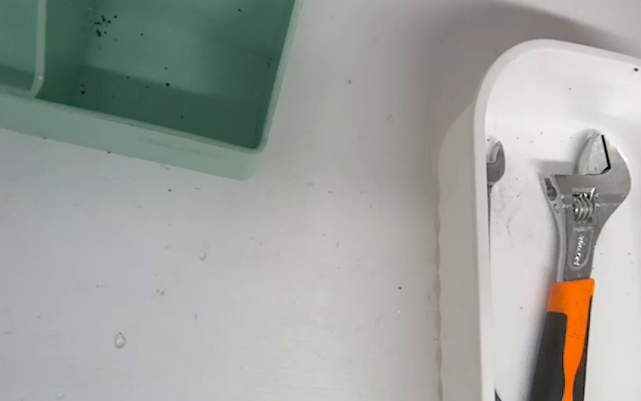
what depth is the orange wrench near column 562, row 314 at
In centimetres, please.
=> 27.9
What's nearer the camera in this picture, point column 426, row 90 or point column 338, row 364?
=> point column 338, row 364
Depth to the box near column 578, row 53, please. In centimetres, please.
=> 25.2
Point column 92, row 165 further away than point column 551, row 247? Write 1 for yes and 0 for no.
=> 0
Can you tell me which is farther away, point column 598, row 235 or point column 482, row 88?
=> point column 598, row 235
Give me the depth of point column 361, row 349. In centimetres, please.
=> 26.5
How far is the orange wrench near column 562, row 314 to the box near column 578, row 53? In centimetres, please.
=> 13.0
